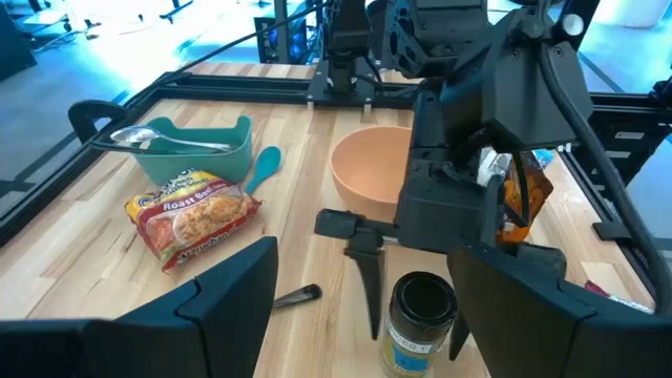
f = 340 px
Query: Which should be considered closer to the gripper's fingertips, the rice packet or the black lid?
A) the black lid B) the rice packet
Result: A) the black lid
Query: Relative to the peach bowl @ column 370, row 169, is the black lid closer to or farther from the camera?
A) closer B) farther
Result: A) closer
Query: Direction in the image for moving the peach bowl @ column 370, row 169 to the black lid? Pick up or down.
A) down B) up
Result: A) down
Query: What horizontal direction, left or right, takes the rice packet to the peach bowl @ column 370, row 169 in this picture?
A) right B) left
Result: A) right
